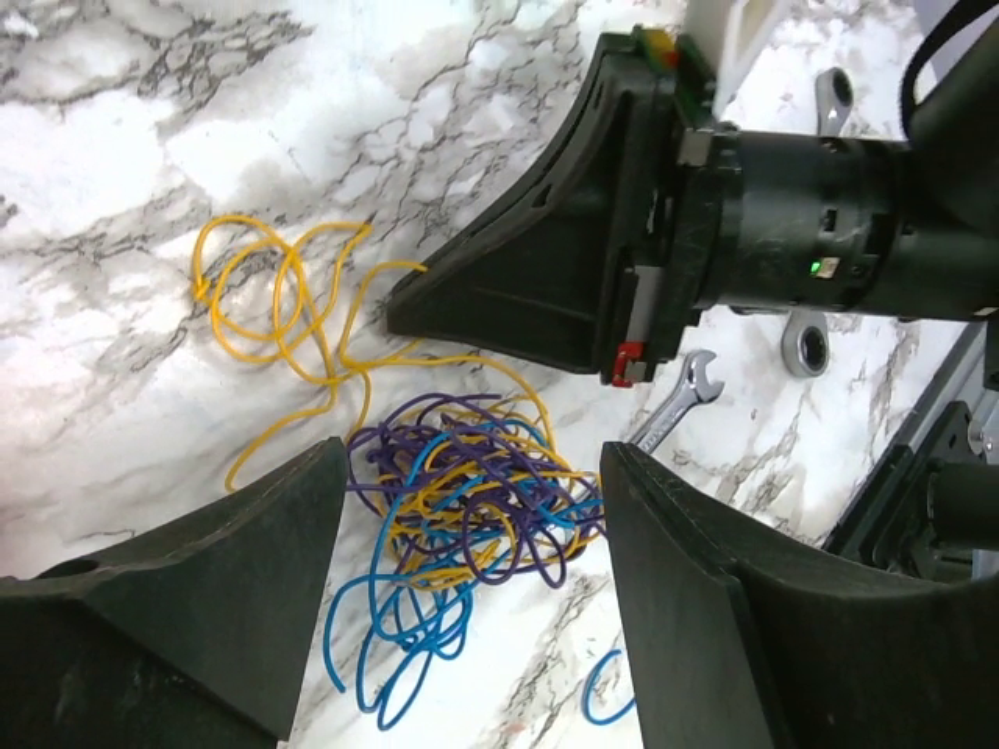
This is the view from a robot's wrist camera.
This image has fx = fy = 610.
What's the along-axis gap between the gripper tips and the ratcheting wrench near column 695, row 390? 12.8 cm
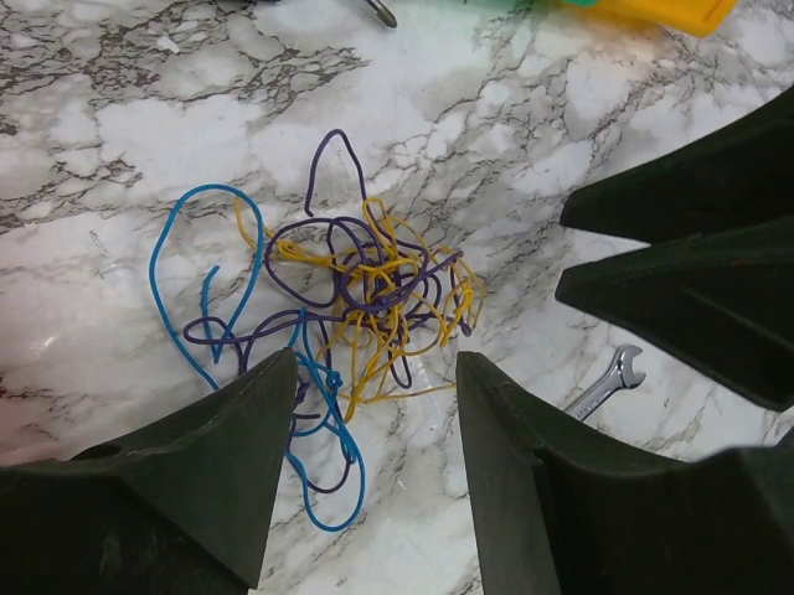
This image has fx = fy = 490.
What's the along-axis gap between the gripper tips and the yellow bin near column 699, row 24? 27.7 cm
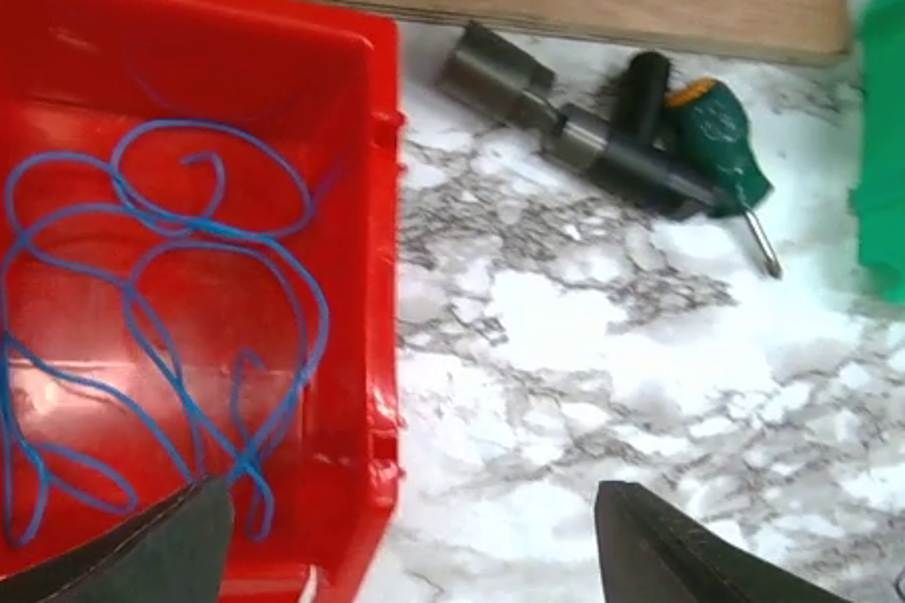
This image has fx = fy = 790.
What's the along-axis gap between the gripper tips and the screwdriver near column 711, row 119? 22.0 cm
